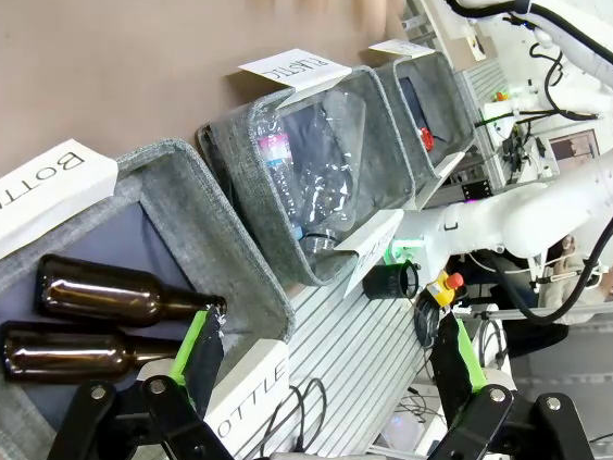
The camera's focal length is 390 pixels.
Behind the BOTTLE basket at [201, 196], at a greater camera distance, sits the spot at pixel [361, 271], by 192 millimeters.
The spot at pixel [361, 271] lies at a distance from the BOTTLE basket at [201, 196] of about 277 millimeters.
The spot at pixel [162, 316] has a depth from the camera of 358 millimeters.
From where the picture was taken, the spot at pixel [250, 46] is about 526 millimeters away.
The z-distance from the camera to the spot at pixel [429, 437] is 805 millimeters.
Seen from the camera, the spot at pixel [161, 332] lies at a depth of 384 millimeters.
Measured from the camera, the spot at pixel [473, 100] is 1654 millimeters away.
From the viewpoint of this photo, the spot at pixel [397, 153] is 609 millimeters away.
